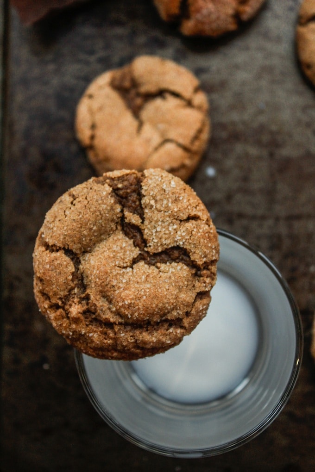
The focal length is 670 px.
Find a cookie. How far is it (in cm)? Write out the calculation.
Position in the image: (126, 263)
Edge pixels: (77, 347), (177, 177)
Span in pixels = √((177 − 77)² + (347 − 177)²) = 197 px
Real span ≈ 6.4 cm
Distance from the camera = focal length × real span ÷ span in pixels = 670 × 6.4 ÷ 197 = 21.8 cm
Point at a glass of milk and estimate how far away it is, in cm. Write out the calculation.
Position in the image: (209, 368)
Edge pixels: (126, 437), (290, 296)
Span in pixels = √((290 − 126)² + (437 − 296)²) = 216 px
Real span ≈ 8.4 cm
Distance from the camera = focal length × real span ÷ span in pixels = 670 × 8.4 ÷ 216 = 26.1 cm
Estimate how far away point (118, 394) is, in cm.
26.1
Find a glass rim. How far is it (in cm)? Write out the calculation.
Position in the image: (253, 430)
Edge pixels: (135, 443), (299, 311)
Span in pixels = √((299 − 135)² + (443 − 311)²) = 211 px
Real span ≈ 7.8 cm
Distance from the camera = focal length × real span ÷ span in pixels = 670 × 7.8 ÷ 211 = 24.8 cm
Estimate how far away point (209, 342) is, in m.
0.263
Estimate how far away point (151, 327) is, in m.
0.217
